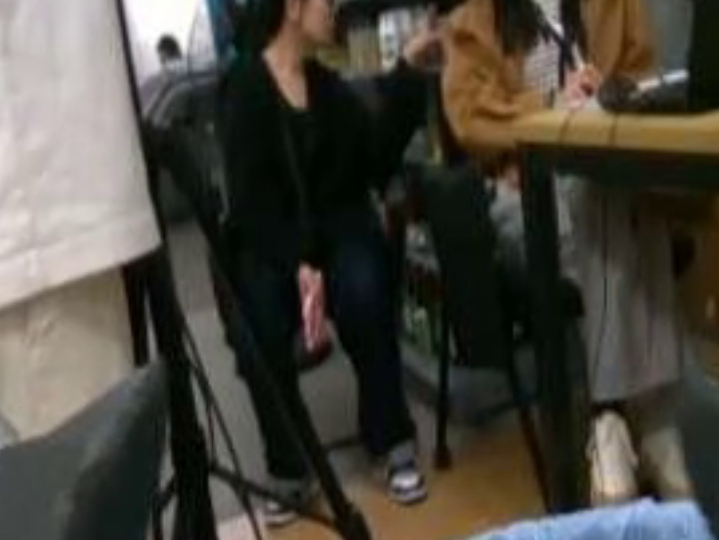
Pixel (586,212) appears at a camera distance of 182 centimetres.
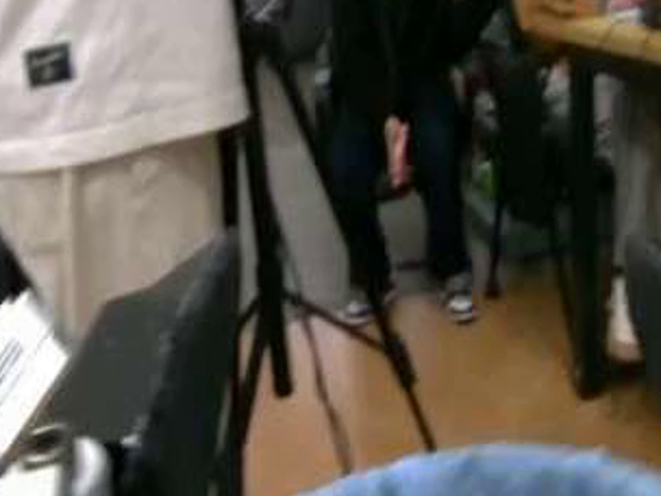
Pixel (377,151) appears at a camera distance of 232 centimetres.
